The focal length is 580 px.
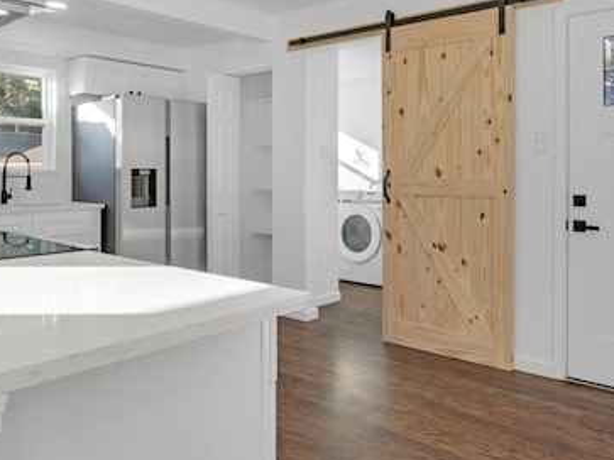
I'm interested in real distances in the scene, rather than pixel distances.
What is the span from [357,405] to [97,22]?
3.71 metres

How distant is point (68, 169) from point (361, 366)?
3.26m

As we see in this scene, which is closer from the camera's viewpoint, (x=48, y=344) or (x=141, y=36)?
(x=48, y=344)

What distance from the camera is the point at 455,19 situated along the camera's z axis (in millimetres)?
3427

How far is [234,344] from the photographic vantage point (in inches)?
55.0

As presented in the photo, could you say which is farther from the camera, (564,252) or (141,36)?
(141,36)

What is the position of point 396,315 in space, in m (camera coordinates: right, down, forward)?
(0.60, 0.57, 3.91)

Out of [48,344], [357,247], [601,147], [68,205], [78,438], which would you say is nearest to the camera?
[48,344]

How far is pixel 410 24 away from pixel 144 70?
9.14ft

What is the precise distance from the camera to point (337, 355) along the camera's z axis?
12.0 feet

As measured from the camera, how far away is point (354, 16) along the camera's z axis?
13.2ft

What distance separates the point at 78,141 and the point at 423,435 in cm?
395

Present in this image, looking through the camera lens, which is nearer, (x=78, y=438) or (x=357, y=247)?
(x=78, y=438)

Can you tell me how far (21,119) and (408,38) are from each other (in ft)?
10.8

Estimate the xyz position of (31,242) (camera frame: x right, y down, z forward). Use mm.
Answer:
(-1041, 43, 2230)

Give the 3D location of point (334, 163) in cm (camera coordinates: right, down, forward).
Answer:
(23, -56, 477)

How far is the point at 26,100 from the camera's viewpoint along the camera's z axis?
4903mm

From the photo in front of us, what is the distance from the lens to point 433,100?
356 cm

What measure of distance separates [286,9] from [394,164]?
5.16 feet

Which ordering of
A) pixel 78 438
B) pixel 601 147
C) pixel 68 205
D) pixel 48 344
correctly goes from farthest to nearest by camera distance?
pixel 68 205, pixel 601 147, pixel 78 438, pixel 48 344

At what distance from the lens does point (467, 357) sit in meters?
3.55

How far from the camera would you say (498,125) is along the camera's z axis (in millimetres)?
3291

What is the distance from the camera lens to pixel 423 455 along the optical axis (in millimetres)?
2377
